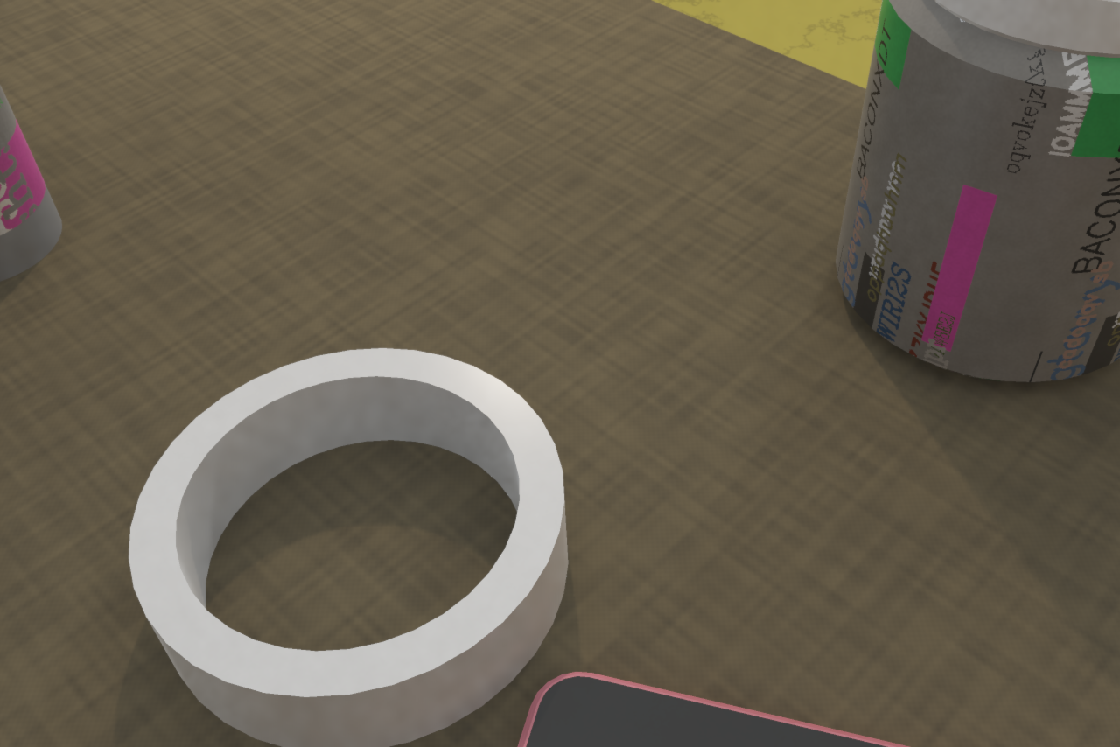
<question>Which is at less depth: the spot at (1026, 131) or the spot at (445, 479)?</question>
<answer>The spot at (1026, 131).</answer>
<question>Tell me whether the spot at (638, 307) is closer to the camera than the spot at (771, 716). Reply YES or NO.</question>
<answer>NO.</answer>
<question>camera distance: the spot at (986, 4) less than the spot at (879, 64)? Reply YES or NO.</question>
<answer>YES.</answer>
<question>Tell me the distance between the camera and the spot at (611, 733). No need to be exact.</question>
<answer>9in.</answer>
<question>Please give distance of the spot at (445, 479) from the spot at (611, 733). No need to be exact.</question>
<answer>3in.</answer>
